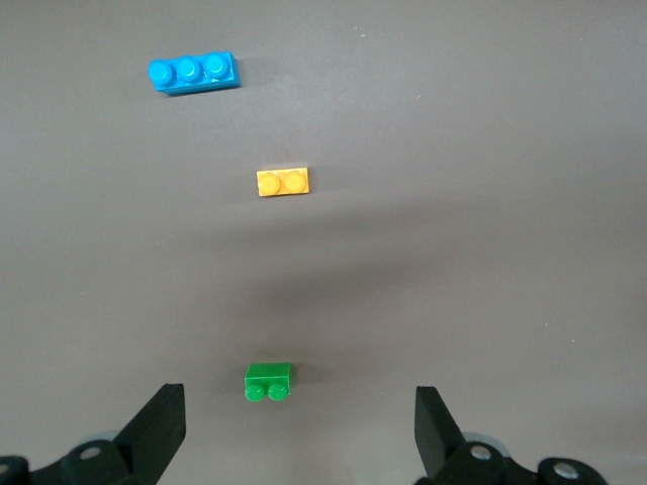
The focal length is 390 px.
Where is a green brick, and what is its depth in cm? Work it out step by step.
Position in the image: (268, 381)
Edges: (245, 383), (291, 381)
Span in the image = sqrt((291 - 245)^2 + (383 - 381)^2) = 46 px
Physical span ≈ 6.4 cm
Distance = focal length * physical span / span in the image = 390 * 6.4 / 46 = 54.3 cm
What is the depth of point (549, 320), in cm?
58.2
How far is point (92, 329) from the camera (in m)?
0.565
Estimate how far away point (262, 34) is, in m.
0.475
